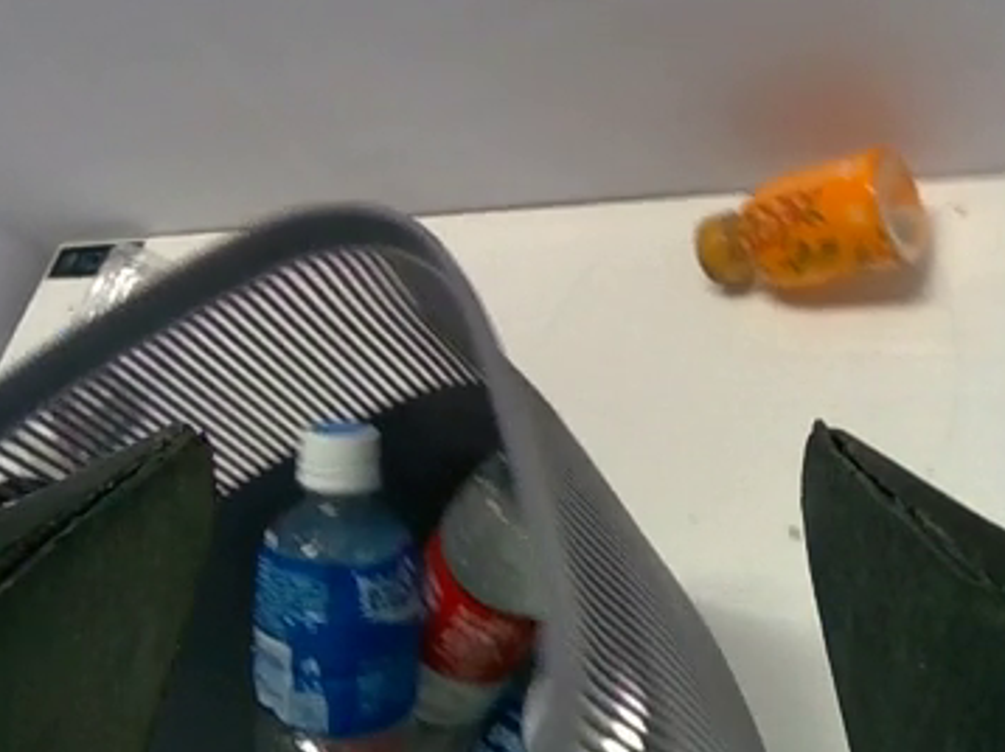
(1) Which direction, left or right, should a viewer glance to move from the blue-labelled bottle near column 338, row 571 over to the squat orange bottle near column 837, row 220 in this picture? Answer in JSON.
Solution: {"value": "right"}
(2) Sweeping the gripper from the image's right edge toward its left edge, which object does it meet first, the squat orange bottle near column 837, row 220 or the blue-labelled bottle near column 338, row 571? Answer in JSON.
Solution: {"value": "the squat orange bottle"}
